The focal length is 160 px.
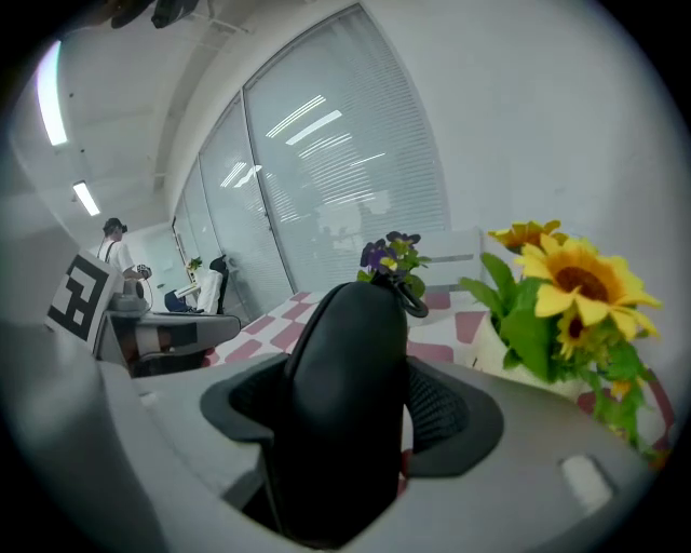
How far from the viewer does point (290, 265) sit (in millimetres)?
1153

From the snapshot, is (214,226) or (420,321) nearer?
(420,321)

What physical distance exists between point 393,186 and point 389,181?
29 mm

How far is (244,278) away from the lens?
5.102 ft

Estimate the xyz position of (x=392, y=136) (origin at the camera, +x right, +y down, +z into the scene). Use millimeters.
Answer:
(192, -617, 570)

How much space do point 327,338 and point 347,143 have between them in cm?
89.8

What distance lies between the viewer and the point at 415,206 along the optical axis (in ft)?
2.155

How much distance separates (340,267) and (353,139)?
0.681m

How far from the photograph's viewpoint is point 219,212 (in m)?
1.361

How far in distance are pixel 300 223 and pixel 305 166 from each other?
33.5 cm

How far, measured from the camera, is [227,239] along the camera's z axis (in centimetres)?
145.7

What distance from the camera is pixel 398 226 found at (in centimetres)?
72.2

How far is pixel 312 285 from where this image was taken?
113.2 centimetres

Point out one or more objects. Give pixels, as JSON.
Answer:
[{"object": "case", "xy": [351, 367]}]

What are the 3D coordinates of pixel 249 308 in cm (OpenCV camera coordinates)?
(-118.1, 36.9, 176.8)

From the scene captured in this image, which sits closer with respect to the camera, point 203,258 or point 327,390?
point 327,390

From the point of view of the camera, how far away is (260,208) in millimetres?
1073

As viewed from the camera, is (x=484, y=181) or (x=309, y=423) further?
(x=484, y=181)
